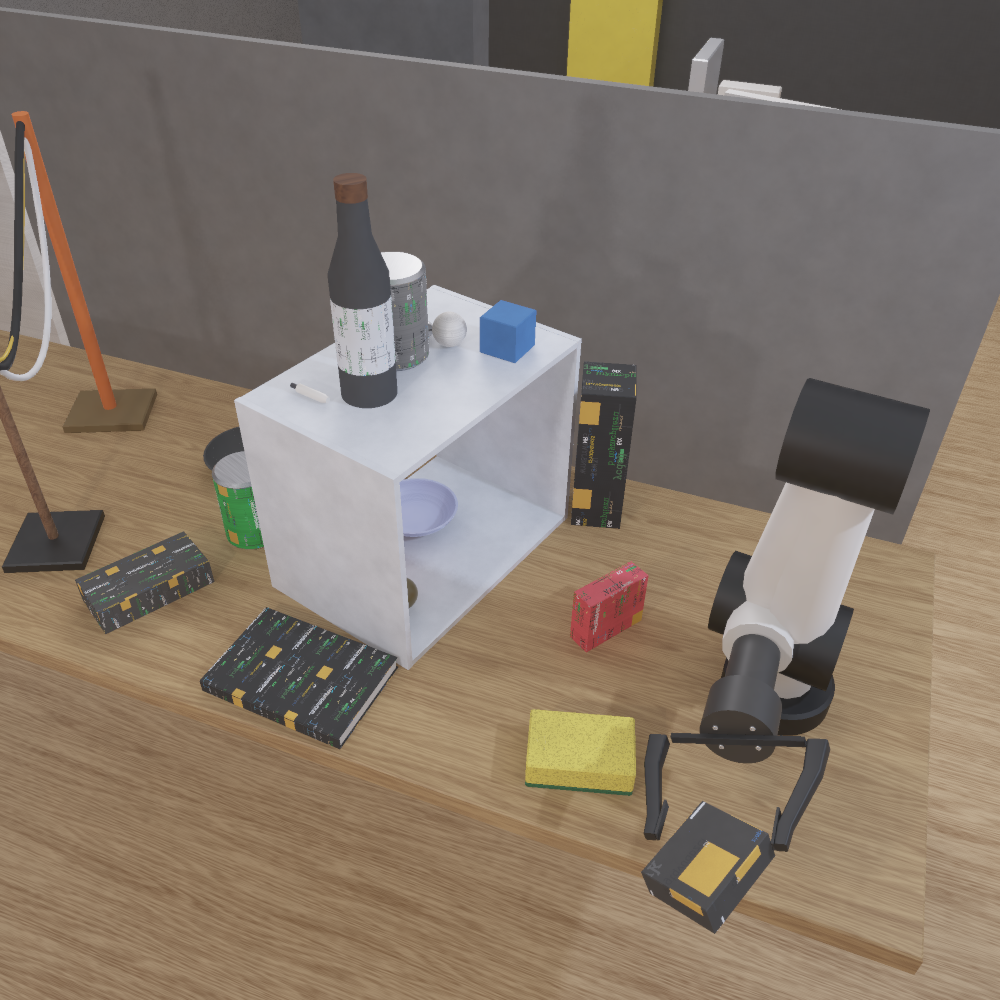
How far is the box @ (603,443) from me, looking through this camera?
It's about 116.0 centimeters away.

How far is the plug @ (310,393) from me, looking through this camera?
It's about 97.7 centimeters away.

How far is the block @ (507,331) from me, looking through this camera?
It's about 102.1 centimeters away.

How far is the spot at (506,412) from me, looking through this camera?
It's about 121.6 centimeters away.

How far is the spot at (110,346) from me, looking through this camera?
It's about 200.4 centimeters away.

